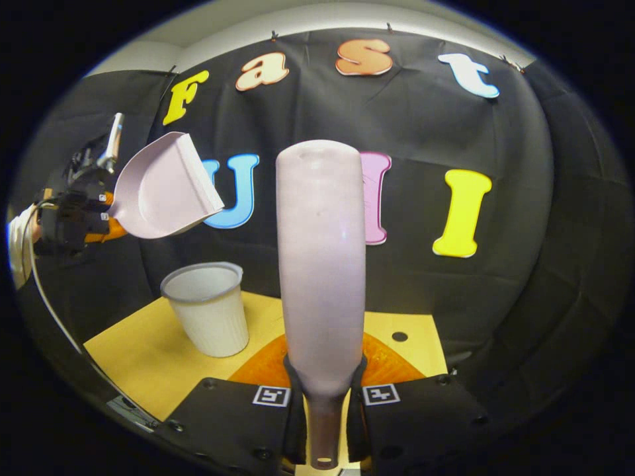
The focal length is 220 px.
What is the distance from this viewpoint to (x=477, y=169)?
494 mm

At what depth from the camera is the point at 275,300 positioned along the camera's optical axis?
752 millimetres

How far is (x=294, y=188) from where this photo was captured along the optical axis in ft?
0.281

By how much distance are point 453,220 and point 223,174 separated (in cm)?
79.7

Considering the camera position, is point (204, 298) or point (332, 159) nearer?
point (332, 159)

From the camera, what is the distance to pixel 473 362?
62.4 centimetres

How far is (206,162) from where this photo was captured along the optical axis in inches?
27.50

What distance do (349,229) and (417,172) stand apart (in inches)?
22.99

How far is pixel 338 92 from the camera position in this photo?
532 millimetres

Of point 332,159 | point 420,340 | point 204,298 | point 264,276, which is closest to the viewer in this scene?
point 332,159

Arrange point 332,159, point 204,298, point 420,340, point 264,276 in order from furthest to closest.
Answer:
point 264,276, point 420,340, point 204,298, point 332,159

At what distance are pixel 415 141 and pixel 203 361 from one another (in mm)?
919

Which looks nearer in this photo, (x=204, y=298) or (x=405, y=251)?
(x=204, y=298)

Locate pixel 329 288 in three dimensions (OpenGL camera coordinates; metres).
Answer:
(0.005, -0.023, -0.083)

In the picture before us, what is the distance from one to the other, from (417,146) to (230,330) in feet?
2.491

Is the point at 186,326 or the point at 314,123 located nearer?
the point at 186,326

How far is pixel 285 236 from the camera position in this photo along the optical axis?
89mm

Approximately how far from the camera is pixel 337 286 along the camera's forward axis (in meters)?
0.084

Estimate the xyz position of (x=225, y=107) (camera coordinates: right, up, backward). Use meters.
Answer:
(-0.362, 0.585, -0.622)

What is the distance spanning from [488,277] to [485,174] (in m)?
0.399

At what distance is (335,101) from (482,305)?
3.172 ft

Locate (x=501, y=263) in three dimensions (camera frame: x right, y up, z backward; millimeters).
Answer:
(647, -96, -532)

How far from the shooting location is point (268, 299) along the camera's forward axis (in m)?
0.754
